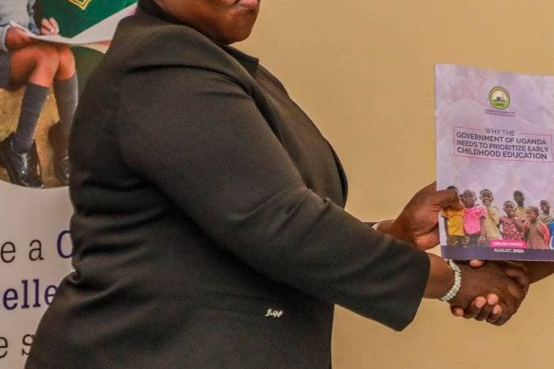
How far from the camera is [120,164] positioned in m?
2.45

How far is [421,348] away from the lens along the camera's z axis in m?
4.12

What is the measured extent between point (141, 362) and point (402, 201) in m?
1.82

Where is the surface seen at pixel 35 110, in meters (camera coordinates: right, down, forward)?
(-0.58, -0.18, 3.17)

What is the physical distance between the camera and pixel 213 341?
2.37 metres

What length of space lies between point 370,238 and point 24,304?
3.43 feet

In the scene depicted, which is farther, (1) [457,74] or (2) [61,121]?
(2) [61,121]

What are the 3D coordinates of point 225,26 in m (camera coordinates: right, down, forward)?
(-0.10, -0.32, 2.65)

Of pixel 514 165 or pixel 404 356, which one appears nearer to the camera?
pixel 514 165

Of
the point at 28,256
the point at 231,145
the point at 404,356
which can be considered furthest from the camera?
the point at 404,356

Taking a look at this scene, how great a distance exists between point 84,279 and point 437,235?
0.80 metres

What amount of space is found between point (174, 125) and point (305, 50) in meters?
1.56

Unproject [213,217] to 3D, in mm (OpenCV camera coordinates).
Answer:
(-113, 58, 2353)

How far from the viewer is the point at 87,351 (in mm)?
2423

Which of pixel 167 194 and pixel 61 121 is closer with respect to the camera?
pixel 167 194

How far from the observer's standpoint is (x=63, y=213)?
10.5 ft

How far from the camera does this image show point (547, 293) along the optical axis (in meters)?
4.41

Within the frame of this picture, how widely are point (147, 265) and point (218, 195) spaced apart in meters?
0.20

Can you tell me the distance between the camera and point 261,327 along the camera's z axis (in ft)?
7.95

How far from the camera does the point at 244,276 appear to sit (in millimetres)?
2441

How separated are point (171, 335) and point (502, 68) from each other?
2235mm

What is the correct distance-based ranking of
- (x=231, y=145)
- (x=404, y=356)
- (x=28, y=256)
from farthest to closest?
(x=404, y=356), (x=28, y=256), (x=231, y=145)

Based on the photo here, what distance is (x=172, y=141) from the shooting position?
2.38m
